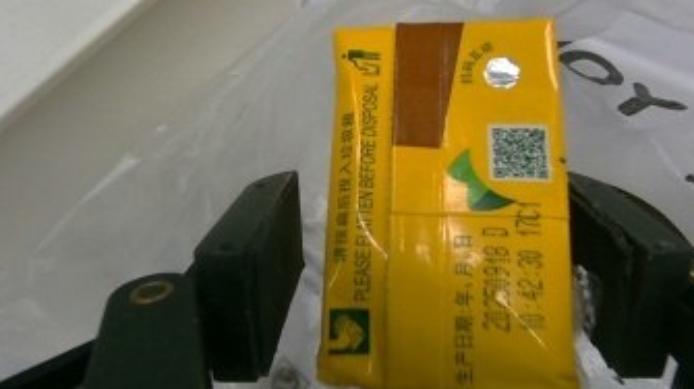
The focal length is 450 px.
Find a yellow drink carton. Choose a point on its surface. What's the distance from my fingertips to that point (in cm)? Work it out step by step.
Where the fingertips would meet: pixel (432, 224), depth ≈ 11.2 cm
Yellow drink carton: pixel (446, 212), depth ≈ 7.1 cm
Forward = object depth - fingertip depth = 7.1 - 11.2 = -4.1 cm
Right of the fingertips ≈ -0.1 cm
Down from the fingertips ≈ -0.5 cm
Straight-line distance = sqrt(forward^2 + right^2 + down^2) = sqrt((-4.1)^2 + (-0.1)^2 + (-0.5)^2) = 4.1 cm
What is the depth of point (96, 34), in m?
0.117
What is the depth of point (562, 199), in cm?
7.2
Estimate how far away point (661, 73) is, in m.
0.180
